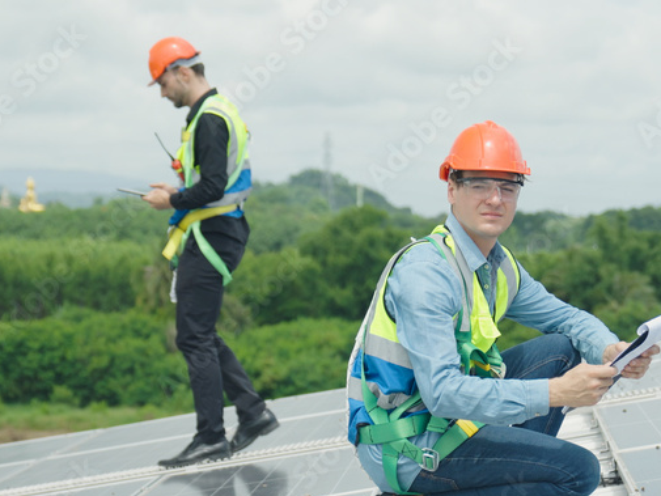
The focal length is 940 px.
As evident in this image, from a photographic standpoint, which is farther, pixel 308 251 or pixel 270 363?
pixel 308 251

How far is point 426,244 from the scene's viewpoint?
3.28 metres

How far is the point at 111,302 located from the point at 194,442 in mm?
54532

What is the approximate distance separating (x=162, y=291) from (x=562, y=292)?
20.2 metres

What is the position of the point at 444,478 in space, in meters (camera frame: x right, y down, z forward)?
(0.40, 0.82, 3.31)

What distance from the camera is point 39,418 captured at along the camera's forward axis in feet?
124

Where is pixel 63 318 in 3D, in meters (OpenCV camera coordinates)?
(-15.12, 4.01, 53.45)

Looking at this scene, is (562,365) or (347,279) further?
(347,279)

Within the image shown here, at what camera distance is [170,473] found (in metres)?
5.42

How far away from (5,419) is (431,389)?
37846 mm

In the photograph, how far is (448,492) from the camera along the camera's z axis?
3.37 meters

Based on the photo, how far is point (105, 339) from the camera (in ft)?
149

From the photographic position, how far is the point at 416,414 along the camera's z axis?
130 inches

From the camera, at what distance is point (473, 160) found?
3.27 metres

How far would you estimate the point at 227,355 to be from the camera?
599 centimetres

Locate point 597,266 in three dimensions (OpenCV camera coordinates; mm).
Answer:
(13218, 908, 46011)

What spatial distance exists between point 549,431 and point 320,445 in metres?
2.00

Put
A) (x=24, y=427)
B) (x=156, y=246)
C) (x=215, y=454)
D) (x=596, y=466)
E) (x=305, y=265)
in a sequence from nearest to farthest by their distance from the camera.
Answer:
(x=596, y=466) < (x=215, y=454) < (x=24, y=427) < (x=305, y=265) < (x=156, y=246)

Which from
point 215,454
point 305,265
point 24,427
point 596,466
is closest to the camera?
point 596,466

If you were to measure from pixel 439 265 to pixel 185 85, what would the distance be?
294 cm

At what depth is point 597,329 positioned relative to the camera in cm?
361

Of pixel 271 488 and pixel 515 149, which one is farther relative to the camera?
pixel 271 488

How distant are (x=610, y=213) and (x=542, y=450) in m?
52.9
